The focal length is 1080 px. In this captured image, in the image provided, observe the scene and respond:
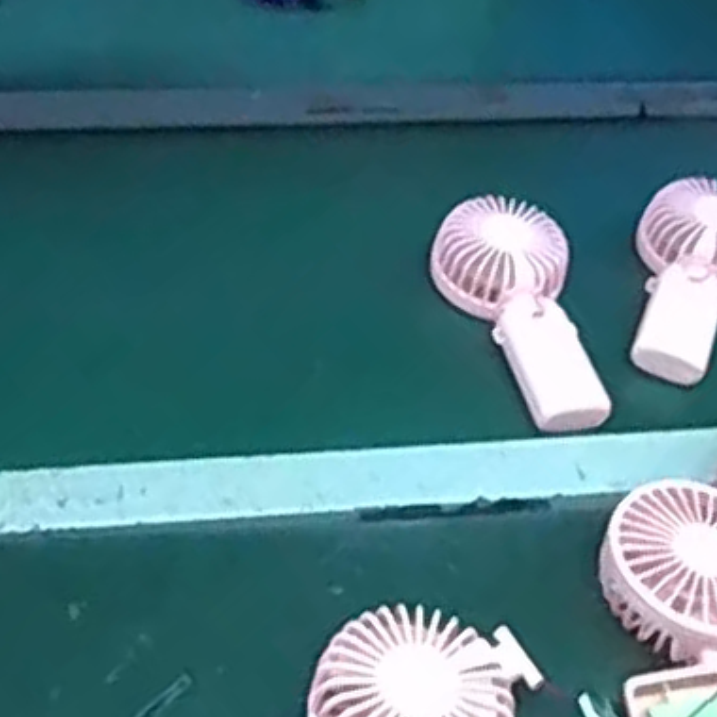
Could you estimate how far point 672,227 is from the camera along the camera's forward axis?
0.779 meters

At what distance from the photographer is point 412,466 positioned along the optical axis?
0.628 m

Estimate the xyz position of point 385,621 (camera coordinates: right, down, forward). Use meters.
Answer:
(0.012, 0.119, 0.512)

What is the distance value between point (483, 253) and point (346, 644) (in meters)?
0.322

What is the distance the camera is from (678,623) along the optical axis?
0.541 m

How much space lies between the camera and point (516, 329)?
0.704m

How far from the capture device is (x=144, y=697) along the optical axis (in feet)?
1.688

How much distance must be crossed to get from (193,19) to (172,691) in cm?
75.1

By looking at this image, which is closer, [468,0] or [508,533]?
[508,533]

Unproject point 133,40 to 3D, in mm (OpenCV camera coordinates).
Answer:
(-220, -311, 1020)

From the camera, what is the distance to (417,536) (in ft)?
1.953

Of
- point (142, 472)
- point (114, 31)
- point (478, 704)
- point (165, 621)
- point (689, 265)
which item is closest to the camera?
point (478, 704)

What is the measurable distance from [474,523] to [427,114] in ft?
1.426

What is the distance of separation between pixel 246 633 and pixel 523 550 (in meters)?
0.154

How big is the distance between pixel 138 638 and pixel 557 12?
0.906 m

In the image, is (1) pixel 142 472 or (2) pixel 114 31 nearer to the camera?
(1) pixel 142 472

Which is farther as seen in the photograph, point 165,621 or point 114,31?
point 114,31

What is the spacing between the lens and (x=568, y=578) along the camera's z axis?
22.92 inches

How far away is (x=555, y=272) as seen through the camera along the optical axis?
2.406ft

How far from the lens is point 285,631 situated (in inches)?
21.49

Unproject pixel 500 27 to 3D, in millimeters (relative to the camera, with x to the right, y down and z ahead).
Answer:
(156, -363, 1170)

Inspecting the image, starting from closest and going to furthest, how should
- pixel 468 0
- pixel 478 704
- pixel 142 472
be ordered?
1. pixel 478 704
2. pixel 142 472
3. pixel 468 0

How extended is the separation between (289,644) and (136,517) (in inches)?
4.25
